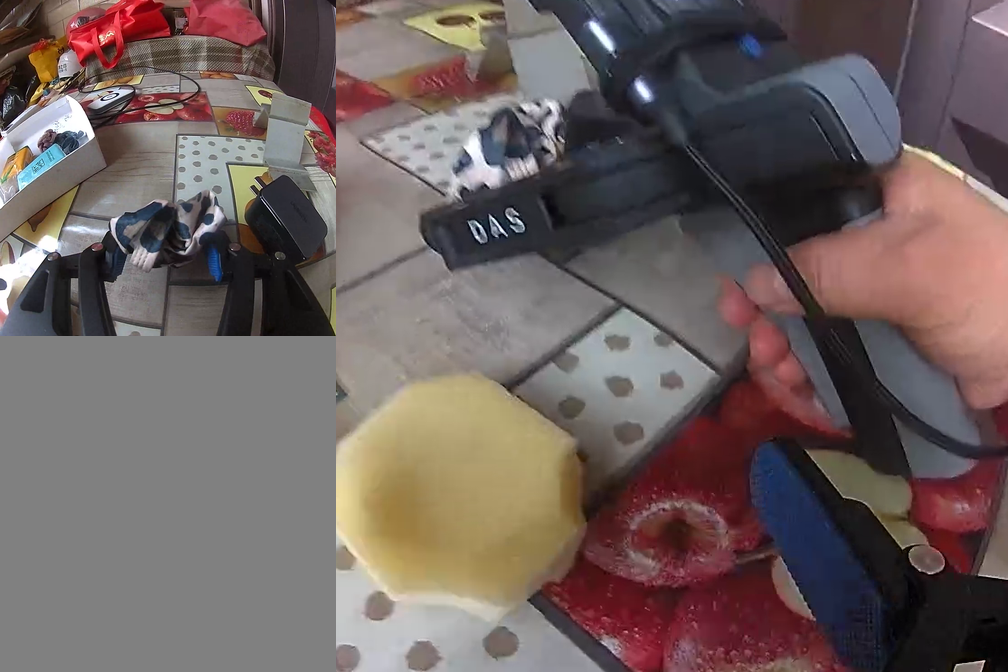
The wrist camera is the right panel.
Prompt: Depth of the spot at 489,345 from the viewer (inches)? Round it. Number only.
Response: 7

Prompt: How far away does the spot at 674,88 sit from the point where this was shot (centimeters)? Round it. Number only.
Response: 12

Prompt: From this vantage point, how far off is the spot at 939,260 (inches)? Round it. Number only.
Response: 5

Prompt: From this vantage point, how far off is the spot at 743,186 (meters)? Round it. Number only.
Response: 0.12

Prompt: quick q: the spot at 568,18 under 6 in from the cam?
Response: Yes.

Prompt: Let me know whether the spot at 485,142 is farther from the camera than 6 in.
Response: Yes.

